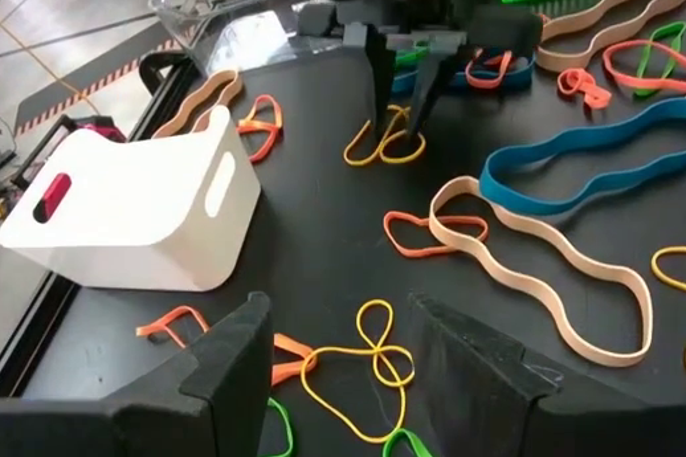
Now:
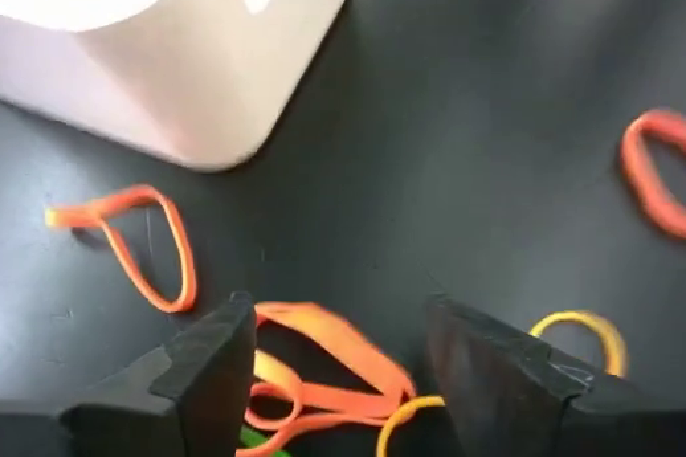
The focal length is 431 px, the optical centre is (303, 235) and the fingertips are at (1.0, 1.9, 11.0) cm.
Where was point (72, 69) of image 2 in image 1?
[146, 259]
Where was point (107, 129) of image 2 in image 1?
[157, 286]
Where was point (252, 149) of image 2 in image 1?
[229, 274]
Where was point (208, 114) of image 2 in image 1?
[205, 263]
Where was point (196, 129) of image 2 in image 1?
[201, 271]
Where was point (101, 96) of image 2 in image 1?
[158, 267]
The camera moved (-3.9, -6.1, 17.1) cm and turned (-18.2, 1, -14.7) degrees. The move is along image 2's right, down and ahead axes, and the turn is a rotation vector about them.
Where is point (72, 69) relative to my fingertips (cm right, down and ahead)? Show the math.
Match in image 1: (146, 259)
Lens distortion: small
Without the rotation = (146, 259) rotated by (18.2, -1, 14.7) degrees = (147, 76)
Parallax in x = 147 - 72 = 75 px
Pixels from centre = 147 - 303 = -156 px
Depth = (focal length * move right - pixels from centre * move ahead) / parallax = (431 * (-3.9) - (-156) * 17.1) / 75 = (-1680.9 - (-2667.6)) / 75 = 986.7 / 75 = 13.2 cm
Right of the camera ~ -7.2 cm
Down from the camera ~ -5.2 cm
From the fingertips = (right, down, depth) - fingertips = (-7.2, -5.2, 13.2) - (1.0, 1.9, 11.0) = (-8.2, -7.1, 2.2) cm
If I closed now, would that point be between the fingertips? no
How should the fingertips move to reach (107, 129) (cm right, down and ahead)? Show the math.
Match in image 1: (157, 286)
Lens distortion: small
Without the rotation = (157, 286) rotated by (18.2, -1, 14.7) degrees = (154, 107)
Parallax in x = 154 - 107 = 47 px
Pixels from centre = 154 - 303 = -149 px
Depth = (focal length * move right - pixels from centre * move ahead) / parallax = (431 * (-3.9) - (-149) * 17.1) / 47 = (-1680.9 - (-2547.9)) / 47 = 867 / 47 = 18.4 cm
Right of the camera = (x - centre x) * depth / focal length = (107 - 303) * 18.4 / 431 = -8.4 cm
Down from the camera = (y - centre y) * depth / focal length = (129 - 235) * 18.4 / 431 = -4.5 cm
From the fingertips = (right, down, depth) - fingertips = (-8.4, -4.5, 18.4) - (1.0, 1.9, 11.0) = (-9.4, -6.4, 7.4) cm
If I closed now, would that point be between the fingertips? no
